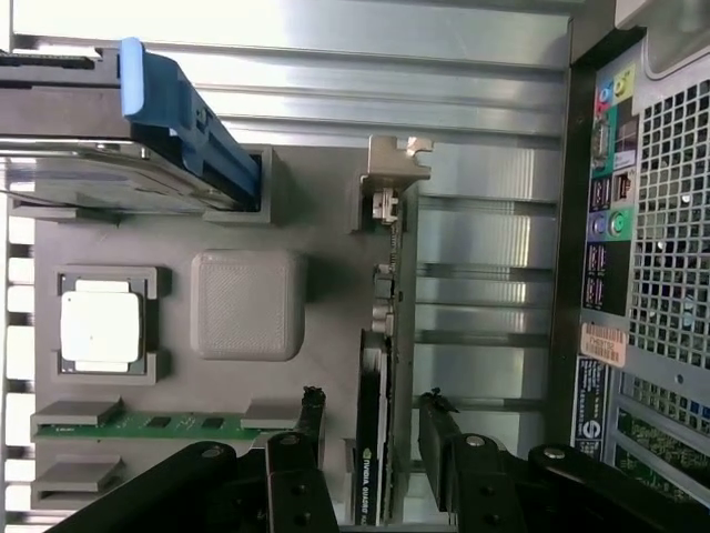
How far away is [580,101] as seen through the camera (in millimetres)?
239

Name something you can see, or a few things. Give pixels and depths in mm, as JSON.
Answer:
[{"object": "blue-handled caddy", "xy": [183, 118], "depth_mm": 106}, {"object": "green memory stick", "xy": [155, 421], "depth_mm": 240}, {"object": "processor chip", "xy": [100, 327], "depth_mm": 234}, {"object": "gpu", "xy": [385, 333], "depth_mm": 179}, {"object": "silvery bracket", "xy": [396, 167], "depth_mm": 131}]

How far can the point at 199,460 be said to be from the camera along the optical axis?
9.4 cm

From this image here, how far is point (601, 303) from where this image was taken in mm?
226

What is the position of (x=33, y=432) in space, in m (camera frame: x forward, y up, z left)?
(0.228, -0.085, 0.169)

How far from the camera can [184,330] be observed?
250 mm

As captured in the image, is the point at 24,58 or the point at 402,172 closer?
the point at 24,58

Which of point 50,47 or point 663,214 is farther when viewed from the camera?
point 50,47

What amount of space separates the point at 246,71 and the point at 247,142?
1.66 inches

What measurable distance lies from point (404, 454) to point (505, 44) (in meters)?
0.249

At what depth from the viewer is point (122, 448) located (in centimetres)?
24.8

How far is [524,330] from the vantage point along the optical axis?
26.2 cm

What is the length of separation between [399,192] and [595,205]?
12.9 cm

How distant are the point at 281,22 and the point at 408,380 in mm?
220

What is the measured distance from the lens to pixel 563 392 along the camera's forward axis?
248 millimetres

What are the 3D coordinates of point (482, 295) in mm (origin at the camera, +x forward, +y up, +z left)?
(261, -15, -76)

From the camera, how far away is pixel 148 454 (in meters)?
0.249

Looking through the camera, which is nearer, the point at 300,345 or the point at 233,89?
the point at 300,345
